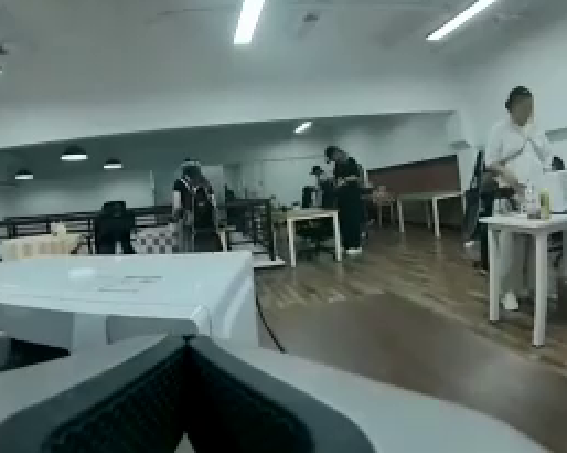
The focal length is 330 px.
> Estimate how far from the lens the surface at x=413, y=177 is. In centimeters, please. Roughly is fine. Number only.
622
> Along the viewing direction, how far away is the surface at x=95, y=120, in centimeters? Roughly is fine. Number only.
415
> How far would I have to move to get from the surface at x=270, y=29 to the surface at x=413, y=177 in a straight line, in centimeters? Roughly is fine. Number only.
368
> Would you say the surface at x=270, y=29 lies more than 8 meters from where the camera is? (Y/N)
N
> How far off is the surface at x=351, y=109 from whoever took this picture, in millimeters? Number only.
5220
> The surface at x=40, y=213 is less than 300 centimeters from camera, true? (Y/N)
N
